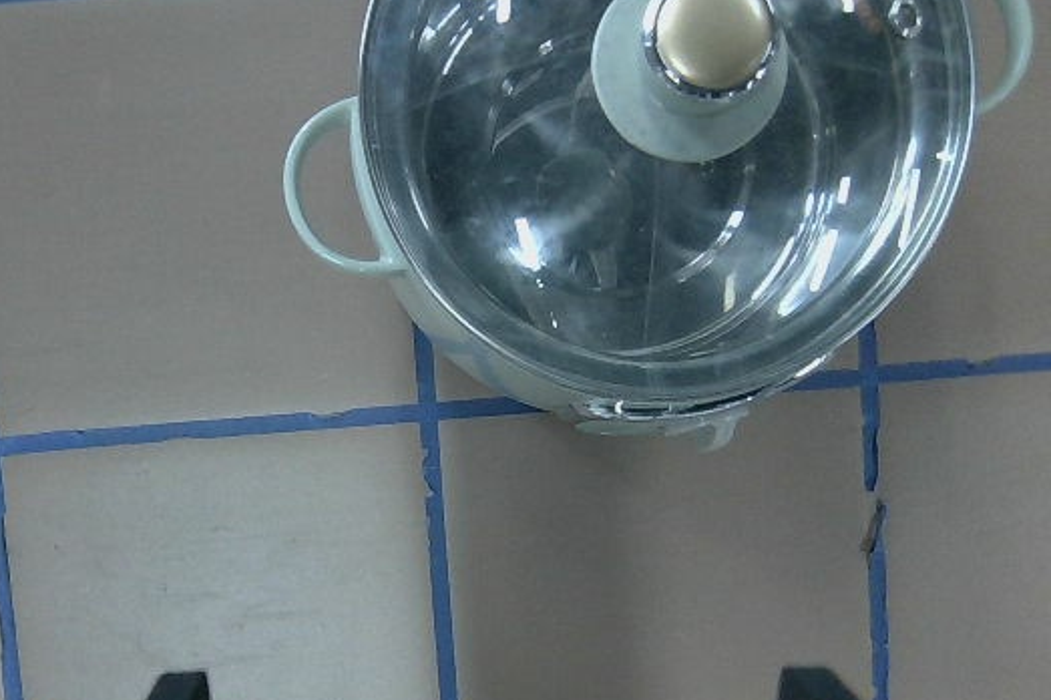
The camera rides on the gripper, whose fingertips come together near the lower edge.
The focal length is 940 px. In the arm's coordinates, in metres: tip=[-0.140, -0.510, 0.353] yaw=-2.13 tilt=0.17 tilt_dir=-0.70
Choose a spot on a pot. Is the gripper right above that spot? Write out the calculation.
Pot: at (642, 200)
Where the gripper would land: (445, 517)
Offset right in the image ≈ 0.095 m
Offset up in the image ≈ 0.157 m
Image right, in the arm's axes = (cos(yaw), sin(yaw)) = (cos(-2.13), sin(-2.13)) = (-0.531, -0.848)
Image up, in the arm's axes = (-sin(yaw), cos(yaw)) = (0.848, -0.531)
Move = offset right · image right + offset up · image up = 0.095 · (-0.531, -0.848) + 0.157 · (0.848, -0.531) = (0.083, -0.164) m
Target = tip + move = (-0.140, -0.510) + (0.083, -0.164) = (-0.057, -0.674) m
Distance to move = √(0.083² + (-0.164)²) = 0.184 m
Lined up (within 0.02 m)? 0.184 ≥ 0.02, so no
